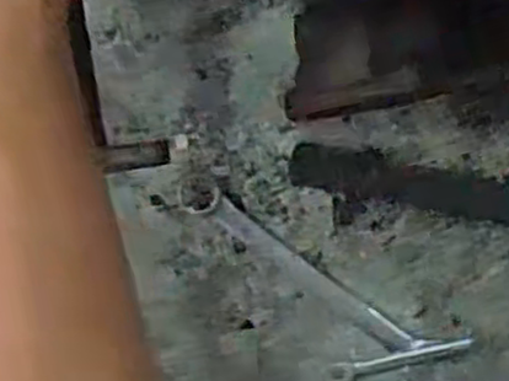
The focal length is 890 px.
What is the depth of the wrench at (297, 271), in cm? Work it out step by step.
Edges: (188, 189), (417, 346)
True size across the line of sight ≈ 18.6 cm
Apparent size = √((417 - 188)² + (346 - 189)²) = 278 px
Depth = focal length × true size / apparent size = 890 × 18.6 / 278 = 59.5 cm
